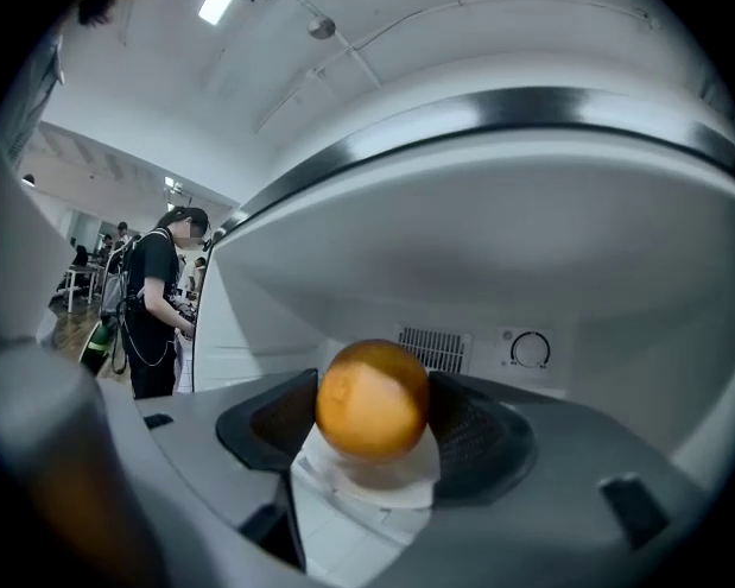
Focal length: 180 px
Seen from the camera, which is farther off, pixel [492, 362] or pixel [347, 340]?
Pixel [347, 340].
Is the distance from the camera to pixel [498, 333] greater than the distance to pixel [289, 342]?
No.
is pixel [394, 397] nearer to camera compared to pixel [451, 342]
Yes.
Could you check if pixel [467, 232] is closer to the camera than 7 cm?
Yes.
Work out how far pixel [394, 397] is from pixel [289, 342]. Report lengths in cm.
22.4 cm.
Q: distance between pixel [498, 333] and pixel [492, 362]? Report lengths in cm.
3.6 cm.
